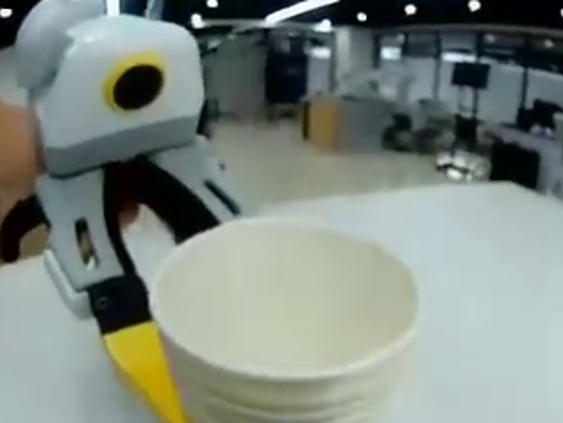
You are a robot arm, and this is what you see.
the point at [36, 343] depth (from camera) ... 288 millimeters
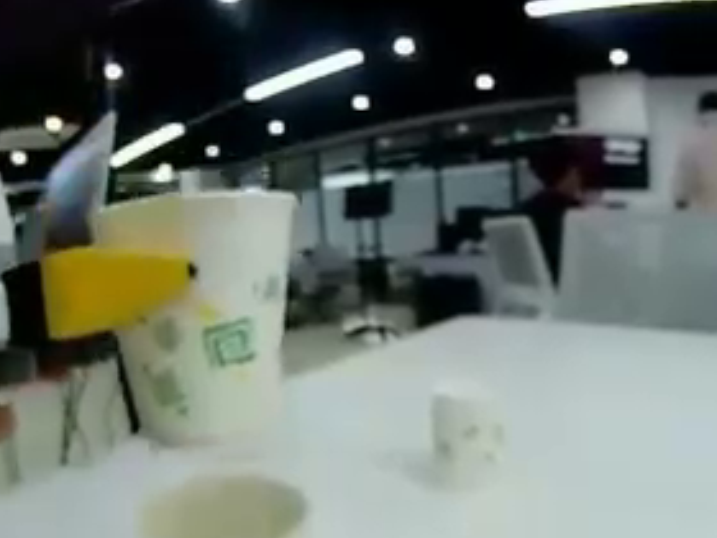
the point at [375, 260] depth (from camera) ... 5763 millimeters
